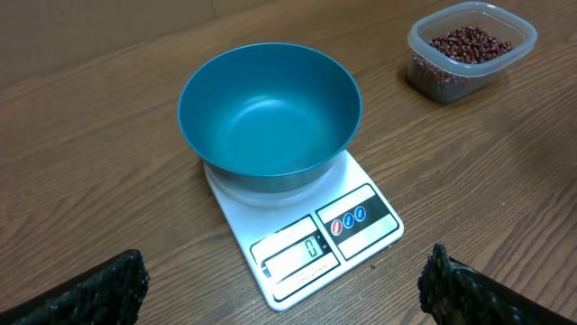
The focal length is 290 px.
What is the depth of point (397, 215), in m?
0.301
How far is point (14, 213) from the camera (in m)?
0.319
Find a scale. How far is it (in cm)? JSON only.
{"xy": [309, 230], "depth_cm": 28.6}
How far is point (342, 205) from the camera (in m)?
0.300
